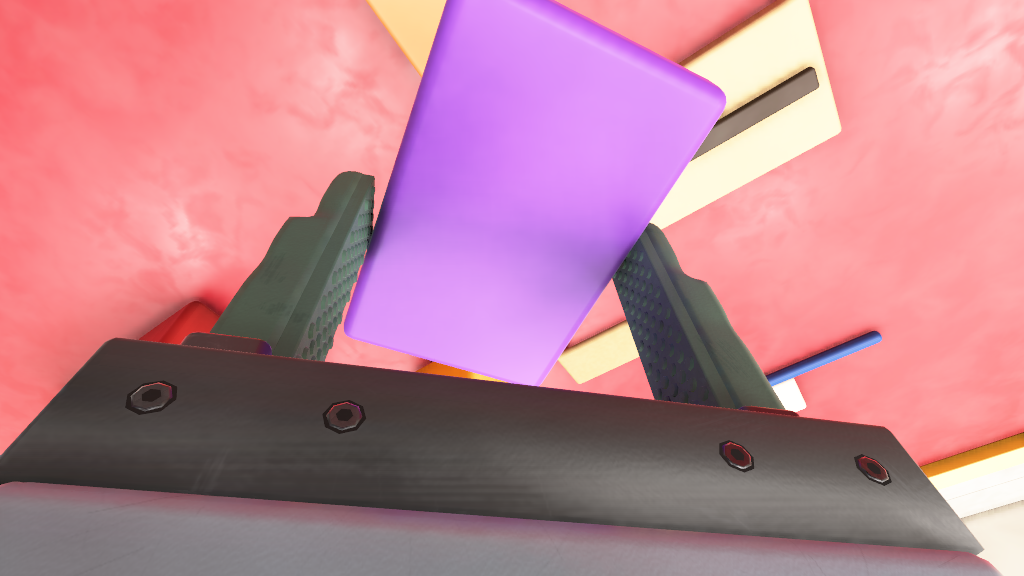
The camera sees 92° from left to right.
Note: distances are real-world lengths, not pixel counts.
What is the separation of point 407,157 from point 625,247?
6.4cm

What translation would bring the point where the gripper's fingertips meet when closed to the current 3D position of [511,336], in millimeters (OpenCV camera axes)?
(3, 34, 7)

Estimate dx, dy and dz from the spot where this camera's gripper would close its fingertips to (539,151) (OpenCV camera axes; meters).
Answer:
(0.010, -0.015, -0.029)

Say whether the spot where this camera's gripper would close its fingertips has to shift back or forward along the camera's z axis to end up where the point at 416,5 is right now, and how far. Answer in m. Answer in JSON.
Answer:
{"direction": "forward", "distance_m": 0.154}

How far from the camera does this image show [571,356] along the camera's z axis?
50.0 centimetres

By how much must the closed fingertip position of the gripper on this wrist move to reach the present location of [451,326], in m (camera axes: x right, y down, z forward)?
(-0.016, 0.031, 0.003)

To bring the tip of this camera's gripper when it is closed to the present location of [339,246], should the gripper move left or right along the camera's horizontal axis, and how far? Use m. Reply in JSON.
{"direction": "left", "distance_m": 0.034}

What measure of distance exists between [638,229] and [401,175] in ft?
0.214

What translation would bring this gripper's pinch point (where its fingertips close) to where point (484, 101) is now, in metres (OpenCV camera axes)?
(-0.003, -0.025, -0.036)

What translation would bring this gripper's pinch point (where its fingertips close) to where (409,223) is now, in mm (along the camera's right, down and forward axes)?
(-24, 1, -18)

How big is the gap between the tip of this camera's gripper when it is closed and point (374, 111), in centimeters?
25.3

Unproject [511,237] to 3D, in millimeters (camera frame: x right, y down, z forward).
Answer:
(0, -14, 137)

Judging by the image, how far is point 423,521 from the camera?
0.163ft

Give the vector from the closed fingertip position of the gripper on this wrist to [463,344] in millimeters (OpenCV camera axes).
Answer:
(-12, 37, 8)

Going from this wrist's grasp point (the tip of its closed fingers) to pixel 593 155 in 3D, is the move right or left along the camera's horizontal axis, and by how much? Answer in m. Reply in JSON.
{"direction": "right", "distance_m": 0.024}

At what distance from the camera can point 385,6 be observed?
305mm

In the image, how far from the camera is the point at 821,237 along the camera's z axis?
1.435ft

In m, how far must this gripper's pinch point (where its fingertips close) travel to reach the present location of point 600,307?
0.336

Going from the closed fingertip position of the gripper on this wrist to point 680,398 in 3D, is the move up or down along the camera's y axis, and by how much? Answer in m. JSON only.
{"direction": "down", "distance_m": 0.042}

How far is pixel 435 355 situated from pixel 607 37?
4.08 inches
